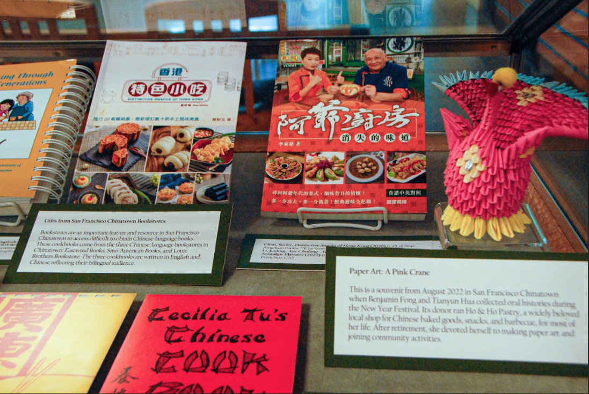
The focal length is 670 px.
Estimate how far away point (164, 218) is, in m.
0.696
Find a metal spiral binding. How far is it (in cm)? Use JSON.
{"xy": [64, 132], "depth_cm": 78.9}
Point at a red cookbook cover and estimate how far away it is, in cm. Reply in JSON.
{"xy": [348, 131], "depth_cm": 76.1}
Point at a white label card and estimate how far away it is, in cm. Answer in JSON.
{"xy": [122, 242], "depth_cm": 68.7}
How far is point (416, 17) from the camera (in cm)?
82.2
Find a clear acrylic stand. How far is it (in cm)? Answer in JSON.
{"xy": [490, 243], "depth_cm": 61.3}
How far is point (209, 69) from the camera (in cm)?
80.9
